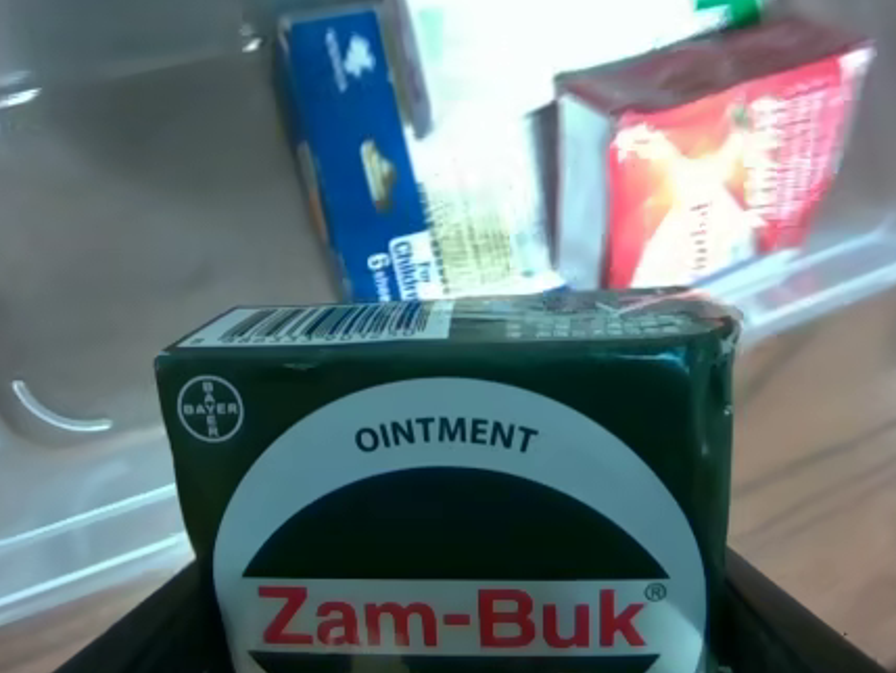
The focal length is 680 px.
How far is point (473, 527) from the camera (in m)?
0.07
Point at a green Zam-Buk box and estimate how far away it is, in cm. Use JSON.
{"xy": [454, 456], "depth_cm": 7.0}
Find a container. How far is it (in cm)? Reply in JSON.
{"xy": [40, 199], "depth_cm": 21.3}
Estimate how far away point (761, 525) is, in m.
0.31
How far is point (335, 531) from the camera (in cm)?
7.3
